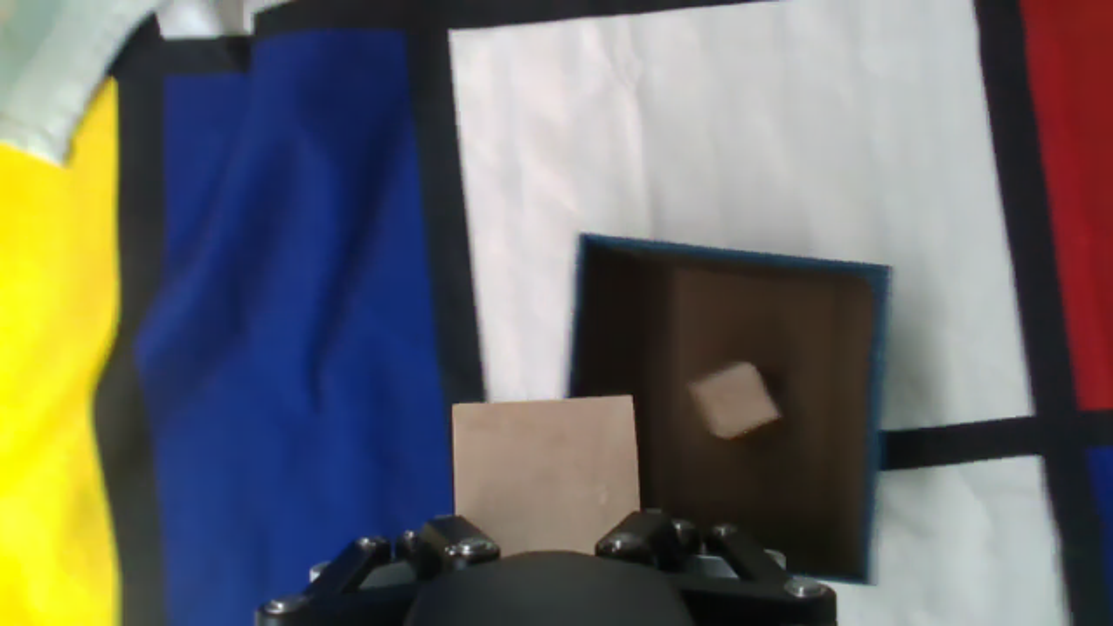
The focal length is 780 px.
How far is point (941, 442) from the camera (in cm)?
42.9
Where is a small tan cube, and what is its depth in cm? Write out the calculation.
Position in the image: (733, 393)
Edge pixels: (721, 370), (748, 430)
Size in the image = √((748 − 721)² + (430 − 370)²) = 66 px
Actual size ≈ 3.3 cm
Distance from the camera = focal length × actual size ÷ size in the image = 780 × 3.3 ÷ 66 = 39.0 cm
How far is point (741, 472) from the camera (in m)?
0.43
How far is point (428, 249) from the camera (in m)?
0.44
